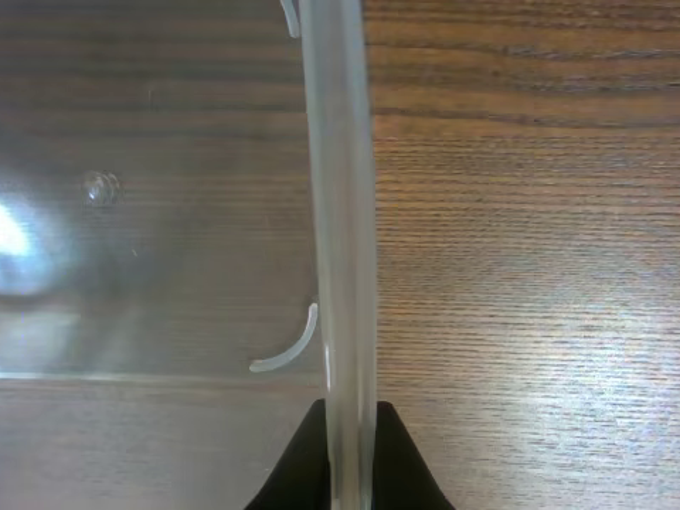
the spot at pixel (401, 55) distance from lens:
0.15 m
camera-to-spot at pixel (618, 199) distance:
0.15 m
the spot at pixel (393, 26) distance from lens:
0.14 m
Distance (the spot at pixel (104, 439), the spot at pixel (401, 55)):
0.20 m
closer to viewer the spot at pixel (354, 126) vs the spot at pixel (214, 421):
the spot at pixel (354, 126)
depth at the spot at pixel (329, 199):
0.16 m
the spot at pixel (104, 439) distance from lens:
0.20 m
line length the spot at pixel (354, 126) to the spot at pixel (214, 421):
0.13 m
